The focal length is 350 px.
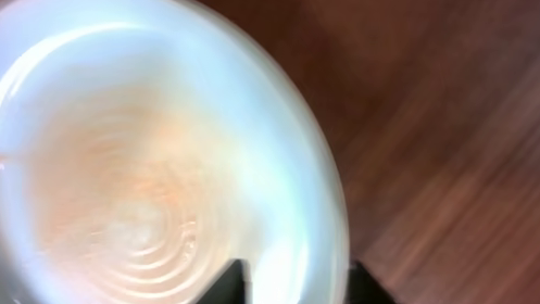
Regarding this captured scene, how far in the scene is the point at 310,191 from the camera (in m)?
0.136

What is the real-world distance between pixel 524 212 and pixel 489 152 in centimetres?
2.5

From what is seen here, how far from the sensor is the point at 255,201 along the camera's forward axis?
14.4 centimetres

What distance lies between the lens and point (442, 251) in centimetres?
12.9

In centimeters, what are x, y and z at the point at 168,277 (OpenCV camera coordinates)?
(-4.3, 5.4, 15.5)

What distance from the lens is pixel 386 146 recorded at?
13.0 centimetres

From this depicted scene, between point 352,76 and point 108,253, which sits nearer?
point 352,76

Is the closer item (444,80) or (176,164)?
(444,80)

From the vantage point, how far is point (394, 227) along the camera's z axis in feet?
0.435

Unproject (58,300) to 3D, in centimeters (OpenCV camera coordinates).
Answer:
(-9.9, 7.0, 17.4)

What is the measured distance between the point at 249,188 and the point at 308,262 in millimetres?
38

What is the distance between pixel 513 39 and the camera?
0.372 feet

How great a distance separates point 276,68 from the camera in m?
0.132

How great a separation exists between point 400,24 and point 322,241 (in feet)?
0.283

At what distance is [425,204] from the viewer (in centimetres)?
12.9

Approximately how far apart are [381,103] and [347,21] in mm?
33

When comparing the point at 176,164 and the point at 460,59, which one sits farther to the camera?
the point at 176,164

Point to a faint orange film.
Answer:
(138,191)
